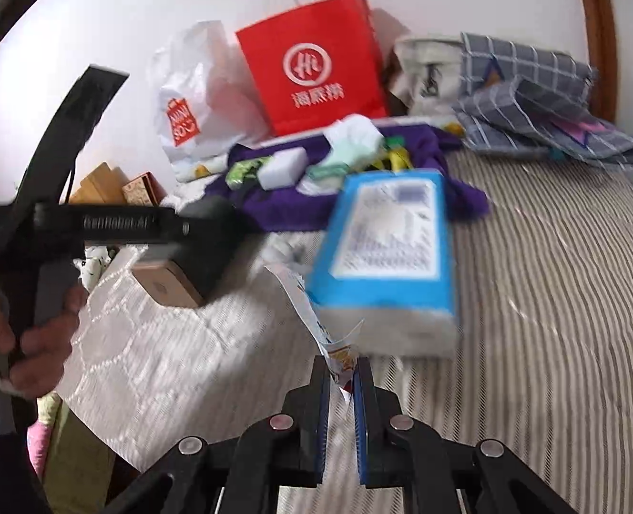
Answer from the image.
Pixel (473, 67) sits 33.5 cm from the camera.
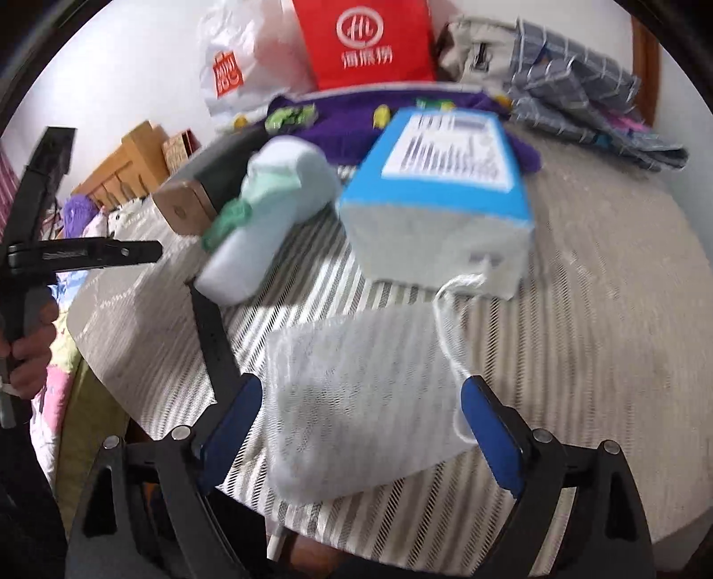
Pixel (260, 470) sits 11.2 cm from the camera.
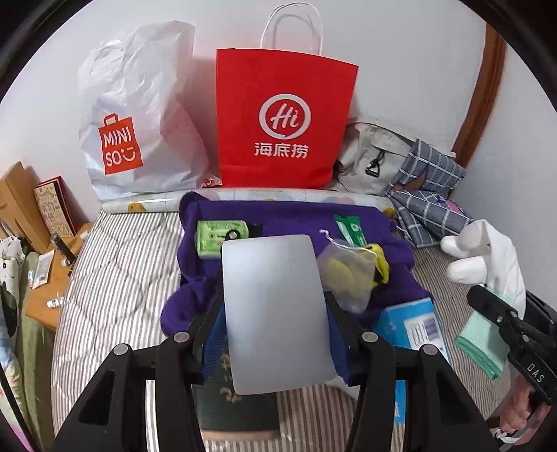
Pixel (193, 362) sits 6.5 cm from the camera.
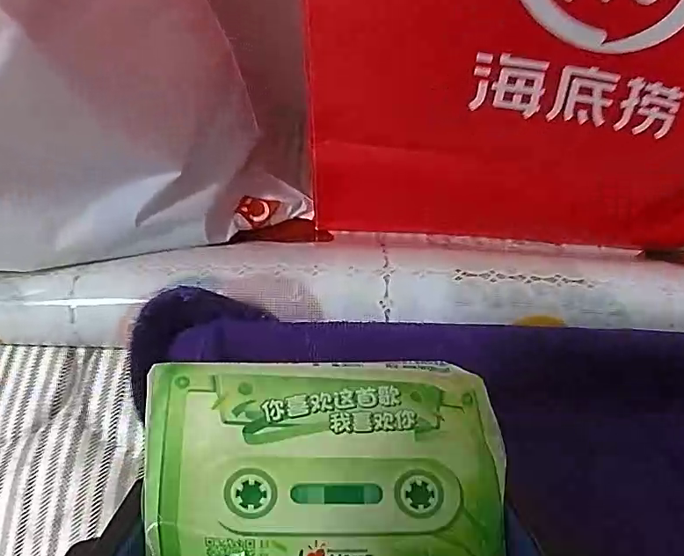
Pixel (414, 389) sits 11.0 cm from the camera.
